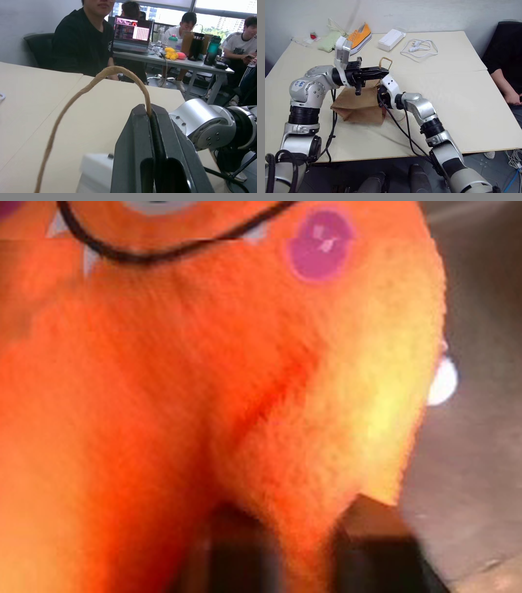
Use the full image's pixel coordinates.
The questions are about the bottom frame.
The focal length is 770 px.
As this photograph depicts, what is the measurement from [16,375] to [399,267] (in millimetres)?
58

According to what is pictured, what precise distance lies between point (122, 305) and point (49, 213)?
0.097ft

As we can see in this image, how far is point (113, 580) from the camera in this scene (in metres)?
0.101

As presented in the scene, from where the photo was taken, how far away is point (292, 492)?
9.1cm

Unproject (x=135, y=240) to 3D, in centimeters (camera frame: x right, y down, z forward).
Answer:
(-1.9, -2.3, 11.6)

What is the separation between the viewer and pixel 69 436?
107mm

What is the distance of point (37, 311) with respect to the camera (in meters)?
0.117

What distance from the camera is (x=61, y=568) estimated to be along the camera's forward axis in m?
0.103

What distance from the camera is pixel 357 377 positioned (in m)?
0.098

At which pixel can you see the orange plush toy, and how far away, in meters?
(166, 318), 0.107 meters

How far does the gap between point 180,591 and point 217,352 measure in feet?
0.122

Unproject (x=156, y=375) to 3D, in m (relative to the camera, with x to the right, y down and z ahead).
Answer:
(-0.014, -0.003, 0.105)

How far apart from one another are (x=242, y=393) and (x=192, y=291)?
0.67 inches

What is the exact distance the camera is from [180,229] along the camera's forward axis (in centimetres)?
11.3

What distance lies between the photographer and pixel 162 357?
4.16 inches
